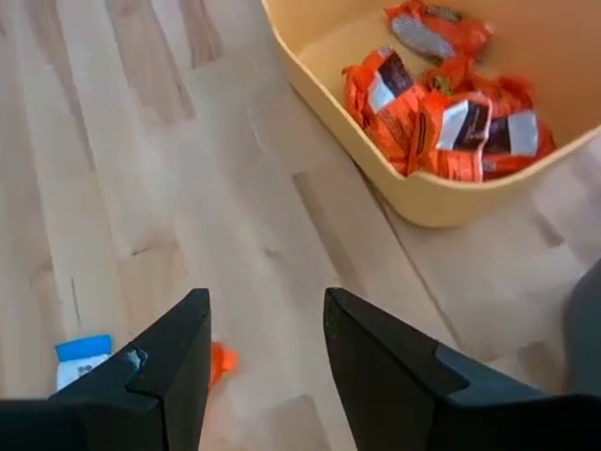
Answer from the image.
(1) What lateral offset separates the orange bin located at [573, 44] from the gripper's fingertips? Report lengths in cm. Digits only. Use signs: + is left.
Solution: -18.2
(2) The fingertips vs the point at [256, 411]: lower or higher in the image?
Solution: higher
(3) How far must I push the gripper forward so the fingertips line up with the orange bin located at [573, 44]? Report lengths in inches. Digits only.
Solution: 6.8
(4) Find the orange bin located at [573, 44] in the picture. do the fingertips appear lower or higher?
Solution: lower
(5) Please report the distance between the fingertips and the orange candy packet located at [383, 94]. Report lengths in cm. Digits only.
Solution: 20.4
